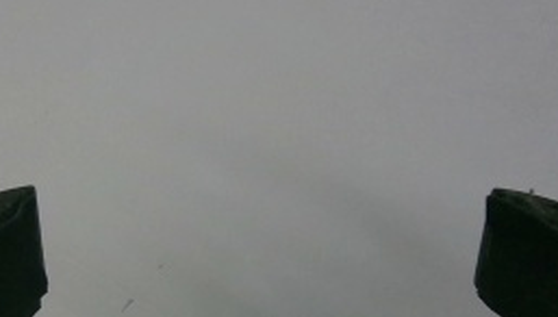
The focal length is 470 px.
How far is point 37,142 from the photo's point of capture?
220mm

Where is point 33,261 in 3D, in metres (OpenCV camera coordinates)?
(-0.040, 0.017, 0.071)

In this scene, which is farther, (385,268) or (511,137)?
(511,137)

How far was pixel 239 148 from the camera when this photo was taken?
20.9 centimetres

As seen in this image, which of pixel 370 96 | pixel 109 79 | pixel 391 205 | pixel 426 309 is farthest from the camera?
pixel 109 79

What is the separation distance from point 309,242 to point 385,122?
0.06 m

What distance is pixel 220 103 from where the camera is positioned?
0.22 m

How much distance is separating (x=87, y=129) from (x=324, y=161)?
0.12 meters

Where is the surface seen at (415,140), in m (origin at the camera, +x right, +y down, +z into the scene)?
(0.055, -0.007, 0.204)

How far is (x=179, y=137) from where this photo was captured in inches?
8.45

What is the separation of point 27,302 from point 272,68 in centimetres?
17.9

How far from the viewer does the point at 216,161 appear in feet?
0.68

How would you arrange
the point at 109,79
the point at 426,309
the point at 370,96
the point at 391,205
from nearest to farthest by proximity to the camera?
the point at 426,309 → the point at 391,205 → the point at 370,96 → the point at 109,79

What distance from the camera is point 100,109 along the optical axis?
22.8cm

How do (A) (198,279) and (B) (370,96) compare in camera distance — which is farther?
(B) (370,96)

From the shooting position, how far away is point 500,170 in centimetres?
19.4

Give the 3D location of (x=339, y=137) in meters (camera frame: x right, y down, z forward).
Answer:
(0.025, -0.009, 0.208)

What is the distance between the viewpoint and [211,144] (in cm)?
21.1

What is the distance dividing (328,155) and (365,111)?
28mm

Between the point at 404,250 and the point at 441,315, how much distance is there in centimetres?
2.5

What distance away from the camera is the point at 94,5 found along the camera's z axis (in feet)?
0.89

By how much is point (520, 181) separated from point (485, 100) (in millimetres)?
39

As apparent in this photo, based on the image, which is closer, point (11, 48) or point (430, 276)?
point (430, 276)
